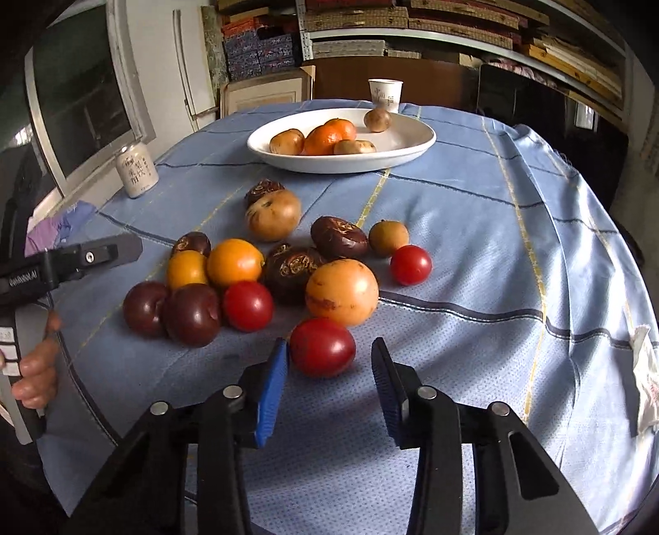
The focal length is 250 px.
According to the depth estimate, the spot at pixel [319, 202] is 23.7 centimetres from the camera.
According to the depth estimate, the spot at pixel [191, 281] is 15.0 centimetres from the camera.
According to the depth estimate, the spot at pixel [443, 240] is 19.3 centimetres from the camera.
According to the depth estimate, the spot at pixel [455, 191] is 24.3 centimetres from the camera.
